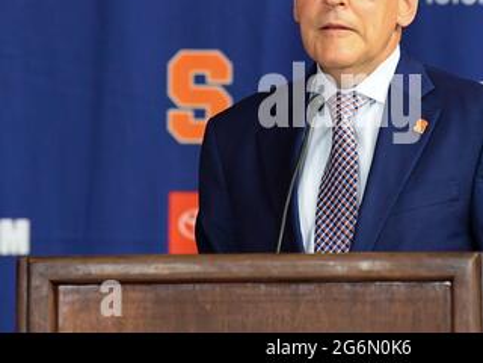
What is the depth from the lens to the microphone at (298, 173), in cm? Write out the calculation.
Opposite edges: (320, 93), (276, 252)
True size across the view ≈ 25.6 cm
Size in the image = √((320 − 276)² + (252 − 93)²) = 165 px
Focal length ≈ 3340 px
Depth = focal length × true size / size in the image = 3340 × 25.6 / 165 = 518.2 cm
